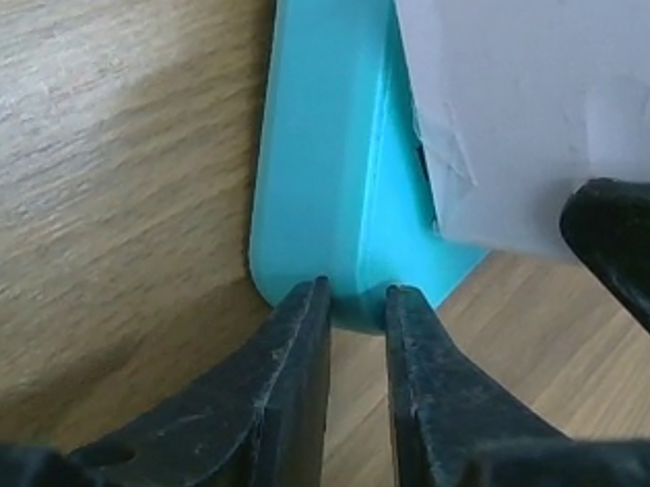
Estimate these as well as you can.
Checking: how far is the spot at pixel (147, 48) from my camera right now?
a: 3.3 cm
b: 15.6 cm
c: 7.2 cm
d: 33.8 cm
Answer:
b
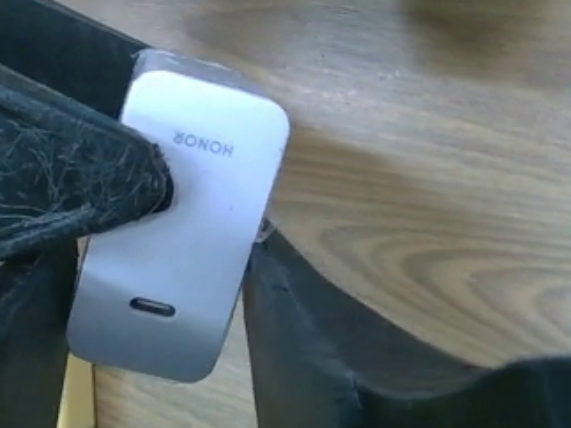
Checking: how far is the spot at pixel (30, 41) from my camera right now?
a: 16.6 cm
b: 11.3 cm
Answer:
a
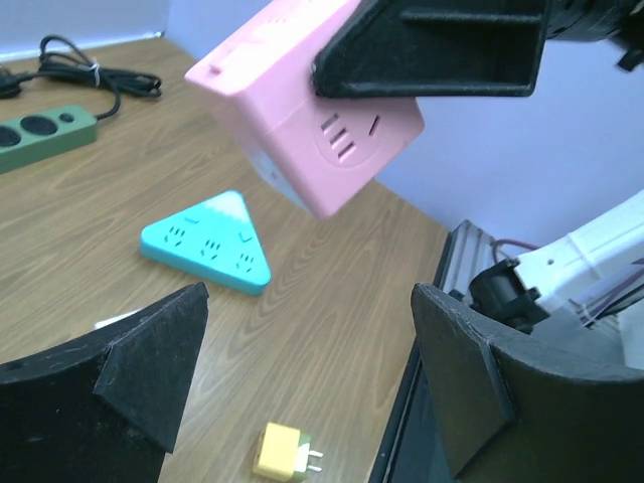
Checking: how far is the spot at pixel (86, 278) from my camera right now?
a: 67.4 cm
b: 40.0 cm
Answer:
b
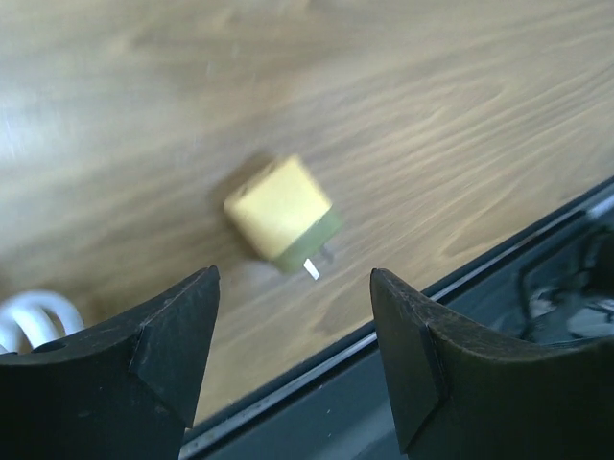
Checking: how far is the spot at pixel (383, 30) from my camera right now?
a: 103.9 cm
b: 47.3 cm
c: 228.3 cm
d: 21.5 cm
Answer:
d
